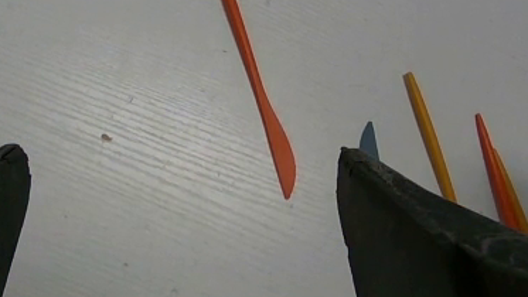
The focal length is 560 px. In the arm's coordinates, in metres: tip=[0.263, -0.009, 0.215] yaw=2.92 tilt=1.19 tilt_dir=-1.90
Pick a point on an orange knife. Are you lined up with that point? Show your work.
Orange knife: at (251, 65)
Spot straight below the gripper: (104, 216)
Gap right in the image ≈ 0.094 m
Gap up in the image ≈ 0.104 m
Image right, in the arm's axes = (cos(yaw), sin(yaw)) = (cos(2.92), sin(2.92)) = (-0.976, 0.220)
Image up, in the arm's axes = (-sin(yaw), cos(yaw)) = (-0.220, -0.976)
Move = gap right × image right + gap up × image up = 0.094 × (-0.976, 0.220) + 0.104 × (-0.220, -0.976) = (-0.115, -0.081) m
Goal = tip + move = (0.263, -0.009) + (-0.115, -0.081) = (0.148, -0.090) m
Length of the move = √((-0.115)² + (-0.081)²) = 0.141 m
Lined up (within 0.02 m)? 0.141 ≥ 0.02, so no
